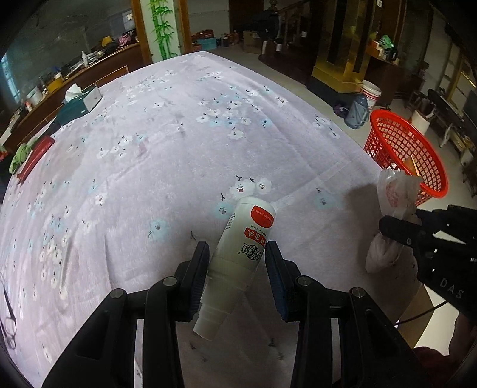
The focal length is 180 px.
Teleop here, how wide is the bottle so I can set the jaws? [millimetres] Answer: 27 mm
